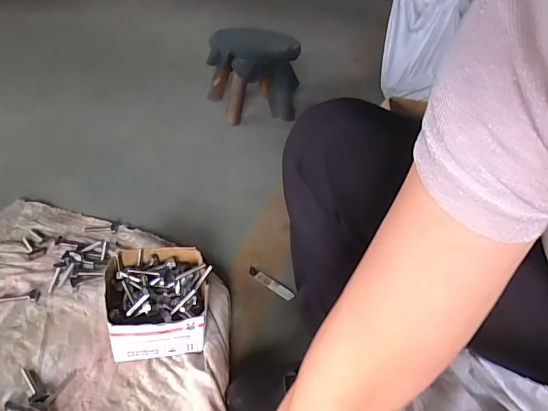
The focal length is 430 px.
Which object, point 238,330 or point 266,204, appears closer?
point 238,330

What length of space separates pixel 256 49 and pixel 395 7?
2.158 feet

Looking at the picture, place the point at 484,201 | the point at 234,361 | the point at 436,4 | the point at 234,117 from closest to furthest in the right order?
1. the point at 484,201
2. the point at 234,361
3. the point at 234,117
4. the point at 436,4

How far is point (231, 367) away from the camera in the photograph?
61.2 cm

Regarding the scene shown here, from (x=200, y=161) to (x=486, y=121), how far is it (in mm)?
904

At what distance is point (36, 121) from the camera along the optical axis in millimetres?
1523

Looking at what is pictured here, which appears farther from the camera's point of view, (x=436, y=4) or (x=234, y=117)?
(x=436, y=4)

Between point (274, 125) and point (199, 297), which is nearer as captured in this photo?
point (199, 297)

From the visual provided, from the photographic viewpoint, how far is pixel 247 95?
137.3 centimetres

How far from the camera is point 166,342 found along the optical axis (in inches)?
23.96

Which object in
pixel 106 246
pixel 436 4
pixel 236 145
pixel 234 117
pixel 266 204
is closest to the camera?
pixel 106 246

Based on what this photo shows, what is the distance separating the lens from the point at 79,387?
58.1 cm

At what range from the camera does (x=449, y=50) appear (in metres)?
1.45

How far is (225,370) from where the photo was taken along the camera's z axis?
60.0 cm

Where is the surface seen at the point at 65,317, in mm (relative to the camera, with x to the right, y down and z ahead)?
(-322, 173, 665)

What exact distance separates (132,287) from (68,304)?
12.3 cm

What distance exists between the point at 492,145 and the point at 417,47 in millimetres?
1469

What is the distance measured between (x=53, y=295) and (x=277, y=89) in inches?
35.82

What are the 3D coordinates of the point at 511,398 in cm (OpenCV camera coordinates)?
(23.5, 19.1, 42.6)

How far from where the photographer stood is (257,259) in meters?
0.83

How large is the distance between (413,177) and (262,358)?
47.1 centimetres

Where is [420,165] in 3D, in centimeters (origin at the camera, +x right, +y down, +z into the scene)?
(7.7, -2.1, 22.6)

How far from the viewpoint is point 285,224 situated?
932 millimetres
